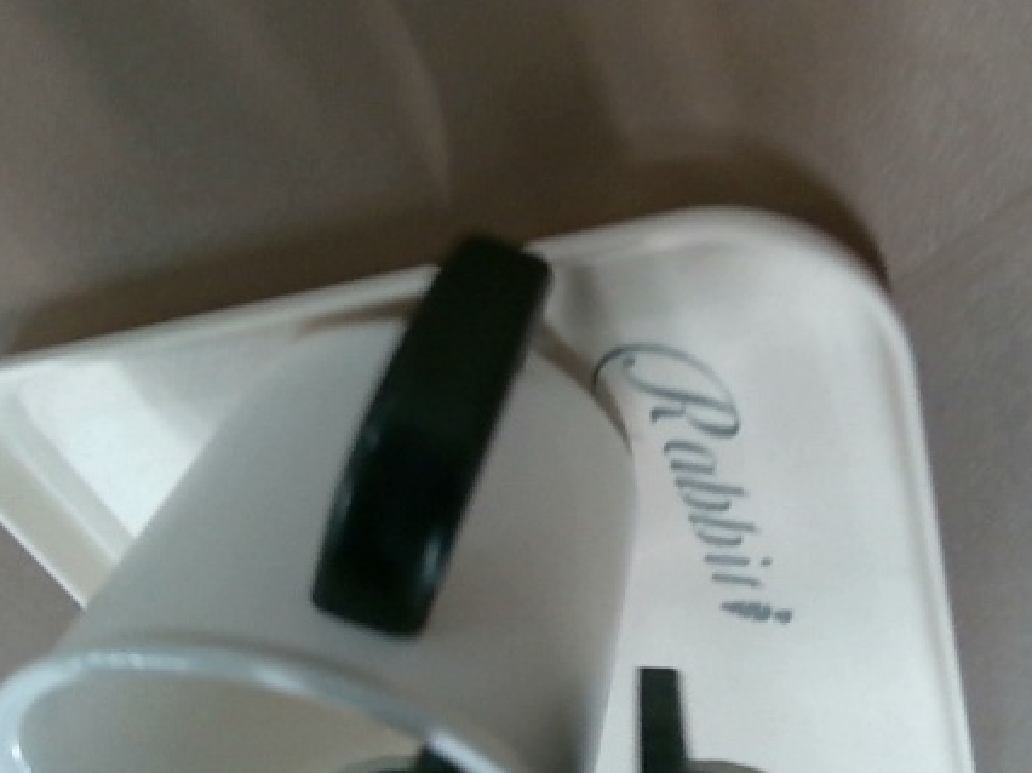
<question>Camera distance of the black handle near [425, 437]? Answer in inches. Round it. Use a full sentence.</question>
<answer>The camera sees the black handle near [425, 437] at a depth of 5 inches.</answer>
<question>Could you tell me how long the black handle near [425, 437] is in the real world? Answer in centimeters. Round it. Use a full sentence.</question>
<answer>The length of the black handle near [425, 437] is about 6 centimeters.</answer>
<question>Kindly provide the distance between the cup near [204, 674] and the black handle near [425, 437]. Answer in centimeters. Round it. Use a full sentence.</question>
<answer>Between the cup near [204, 674] and the black handle near [425, 437], the distance is 4 centimeters.</answer>
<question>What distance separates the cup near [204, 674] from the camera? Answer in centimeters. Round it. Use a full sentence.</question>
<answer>From the lens, the cup near [204, 674] is about 11 centimeters away.</answer>
